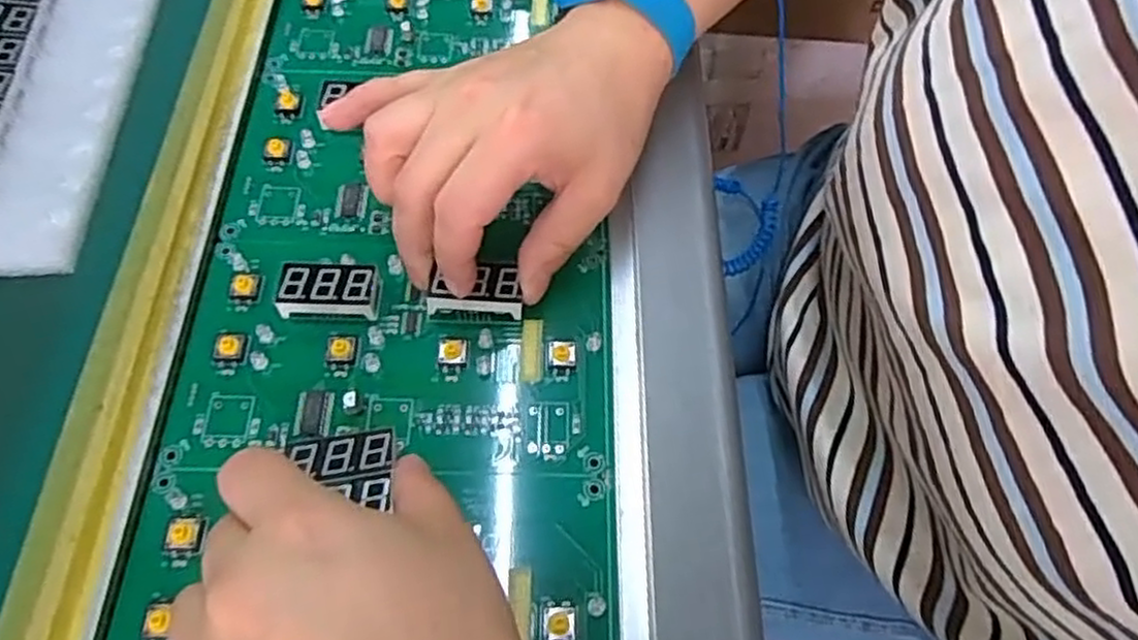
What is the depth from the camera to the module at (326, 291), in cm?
30.9
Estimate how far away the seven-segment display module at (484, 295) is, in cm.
30.7
